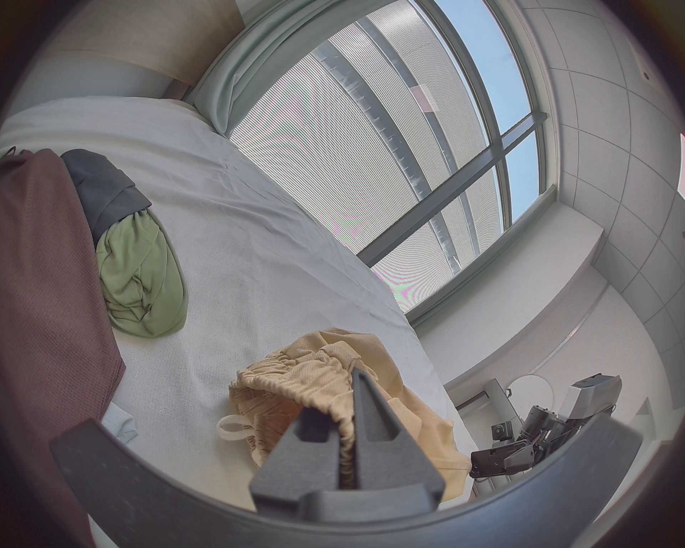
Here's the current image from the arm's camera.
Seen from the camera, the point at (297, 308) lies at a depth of 364 millimetres.
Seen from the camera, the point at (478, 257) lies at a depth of 1746 millimetres.
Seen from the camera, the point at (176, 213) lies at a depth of 230 millimetres.
